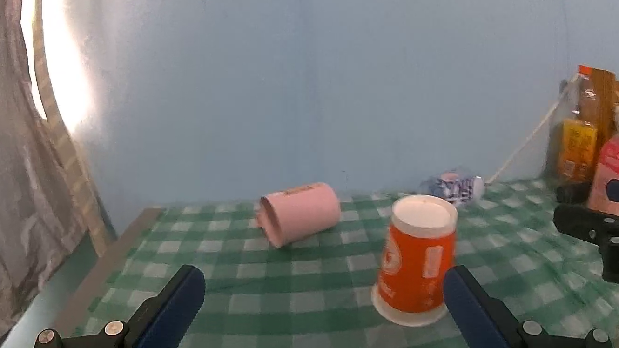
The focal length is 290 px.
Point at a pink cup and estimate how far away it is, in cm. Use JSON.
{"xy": [301, 211], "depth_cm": 37.0}
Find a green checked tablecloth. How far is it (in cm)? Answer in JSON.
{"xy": [278, 335], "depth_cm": 25.0}
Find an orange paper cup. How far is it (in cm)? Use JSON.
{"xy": [415, 260], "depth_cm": 23.1}
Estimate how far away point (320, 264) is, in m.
0.352
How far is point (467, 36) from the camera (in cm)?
41.5
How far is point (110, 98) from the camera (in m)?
0.429
